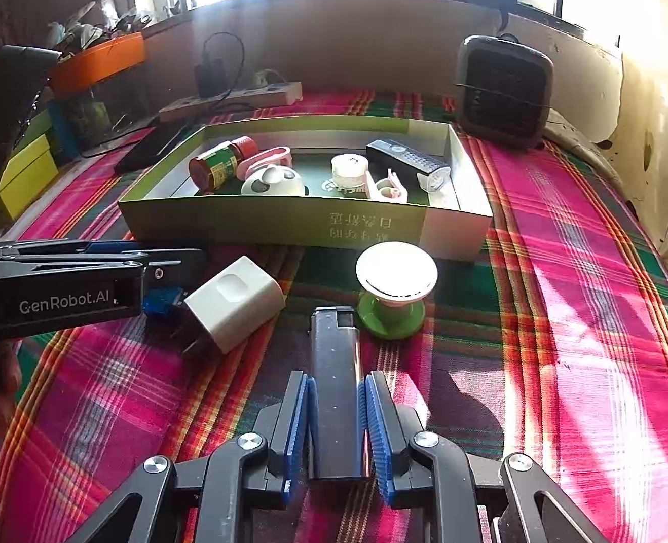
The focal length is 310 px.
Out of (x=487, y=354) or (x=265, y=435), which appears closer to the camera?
(x=265, y=435)

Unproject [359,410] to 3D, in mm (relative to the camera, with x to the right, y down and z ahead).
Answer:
(9, 47, 99)

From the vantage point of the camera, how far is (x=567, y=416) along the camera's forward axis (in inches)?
4.03

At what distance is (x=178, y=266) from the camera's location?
13.6cm

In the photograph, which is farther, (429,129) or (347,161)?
(429,129)

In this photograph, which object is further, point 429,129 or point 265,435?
point 429,129

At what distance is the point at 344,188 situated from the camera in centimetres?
22.6

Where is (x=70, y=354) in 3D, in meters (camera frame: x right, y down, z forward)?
(-0.162, 0.046, 0.135)

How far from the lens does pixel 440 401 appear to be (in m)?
0.117

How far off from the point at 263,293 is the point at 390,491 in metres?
0.099

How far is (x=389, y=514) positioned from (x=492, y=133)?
379 millimetres

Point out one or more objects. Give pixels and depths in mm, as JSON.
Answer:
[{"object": "white charger", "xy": [234, 302], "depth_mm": 133}, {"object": "green-footed white knob", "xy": [394, 287], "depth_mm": 120}, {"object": "black lighter", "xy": [336, 363], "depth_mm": 111}, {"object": "green box", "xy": [285, 223], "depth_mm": 174}]

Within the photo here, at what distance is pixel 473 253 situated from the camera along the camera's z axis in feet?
0.551

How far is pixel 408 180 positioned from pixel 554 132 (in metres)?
0.327

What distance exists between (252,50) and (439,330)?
576 mm

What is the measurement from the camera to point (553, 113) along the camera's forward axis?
1.208 feet

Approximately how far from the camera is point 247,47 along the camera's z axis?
0.454m

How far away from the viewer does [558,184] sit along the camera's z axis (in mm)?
255
